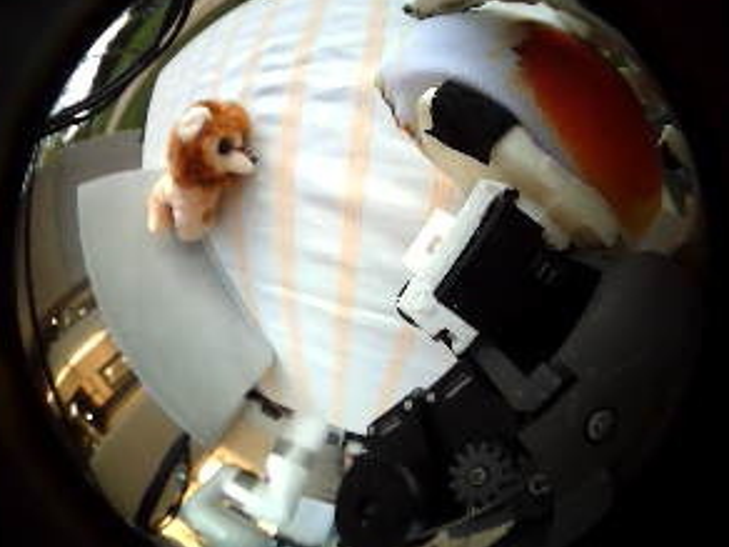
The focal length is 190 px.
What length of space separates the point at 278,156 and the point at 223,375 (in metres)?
0.24

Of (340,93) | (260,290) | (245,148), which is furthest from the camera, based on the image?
(260,290)

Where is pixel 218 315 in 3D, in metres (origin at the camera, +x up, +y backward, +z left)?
(-0.055, -0.194, 0.178)

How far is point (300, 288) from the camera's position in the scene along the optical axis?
0.618 feet

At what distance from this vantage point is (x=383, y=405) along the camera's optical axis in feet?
0.78

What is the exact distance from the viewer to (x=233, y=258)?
0.20m

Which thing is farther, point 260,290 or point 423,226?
point 260,290

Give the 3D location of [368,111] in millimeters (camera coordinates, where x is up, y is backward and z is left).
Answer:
(118, -110, -3)

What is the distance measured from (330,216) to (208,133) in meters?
0.12

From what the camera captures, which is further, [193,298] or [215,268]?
[215,268]

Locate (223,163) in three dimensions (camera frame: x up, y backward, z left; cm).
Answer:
(9.2, -12.0, 11.9)

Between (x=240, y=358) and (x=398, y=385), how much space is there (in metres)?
0.20

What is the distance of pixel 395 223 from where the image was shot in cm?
14.0

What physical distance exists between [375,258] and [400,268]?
22 millimetres

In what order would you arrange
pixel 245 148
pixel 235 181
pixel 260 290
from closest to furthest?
pixel 245 148 < pixel 235 181 < pixel 260 290

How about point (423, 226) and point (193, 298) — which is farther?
point (193, 298)

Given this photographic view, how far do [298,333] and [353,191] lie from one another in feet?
0.57

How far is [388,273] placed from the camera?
0.518ft

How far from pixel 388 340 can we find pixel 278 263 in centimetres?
13.6

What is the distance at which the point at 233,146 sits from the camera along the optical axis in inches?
4.71

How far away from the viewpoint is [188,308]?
0.531 feet

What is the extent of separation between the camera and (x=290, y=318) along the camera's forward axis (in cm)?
21.1

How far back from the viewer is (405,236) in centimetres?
14.2
